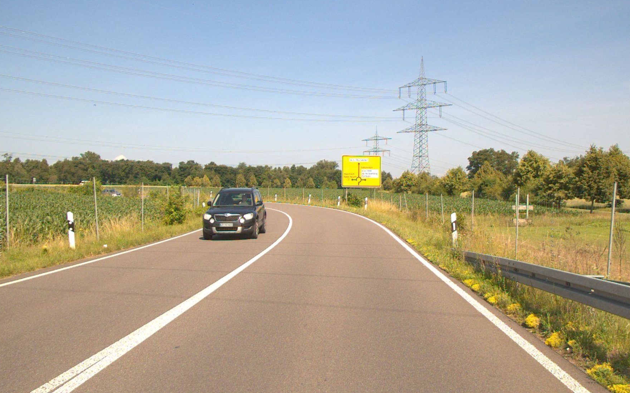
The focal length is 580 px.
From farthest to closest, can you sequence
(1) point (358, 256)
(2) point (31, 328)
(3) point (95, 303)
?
(1) point (358, 256) → (3) point (95, 303) → (2) point (31, 328)

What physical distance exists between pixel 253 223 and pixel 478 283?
11154mm

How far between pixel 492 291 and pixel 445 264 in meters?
3.05

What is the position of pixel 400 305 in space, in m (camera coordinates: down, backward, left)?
(1.40, -7.76, -1.15)

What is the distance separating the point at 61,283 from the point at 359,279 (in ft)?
16.6

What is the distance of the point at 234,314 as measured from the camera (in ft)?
23.3

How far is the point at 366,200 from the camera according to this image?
40.0 meters

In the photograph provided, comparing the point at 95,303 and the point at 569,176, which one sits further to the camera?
the point at 569,176

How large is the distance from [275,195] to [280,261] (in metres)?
56.6

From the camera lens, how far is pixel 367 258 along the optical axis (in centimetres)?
1305

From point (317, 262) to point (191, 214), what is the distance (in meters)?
22.0

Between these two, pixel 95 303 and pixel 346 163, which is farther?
pixel 346 163

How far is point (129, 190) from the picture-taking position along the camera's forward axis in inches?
3132

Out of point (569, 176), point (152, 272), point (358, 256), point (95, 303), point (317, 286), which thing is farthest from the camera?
point (569, 176)

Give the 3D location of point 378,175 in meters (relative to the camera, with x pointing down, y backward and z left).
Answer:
(-1.77, -50.11, -5.56)

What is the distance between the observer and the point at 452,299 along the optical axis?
8226mm

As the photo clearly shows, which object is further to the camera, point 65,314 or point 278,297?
point 278,297

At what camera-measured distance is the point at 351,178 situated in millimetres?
49769

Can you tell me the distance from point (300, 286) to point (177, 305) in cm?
218

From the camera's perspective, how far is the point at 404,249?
14974 mm

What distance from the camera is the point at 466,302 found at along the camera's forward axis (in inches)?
316

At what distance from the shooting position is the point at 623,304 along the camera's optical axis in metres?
5.45

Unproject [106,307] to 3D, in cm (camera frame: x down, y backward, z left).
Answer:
(141, -774, 277)
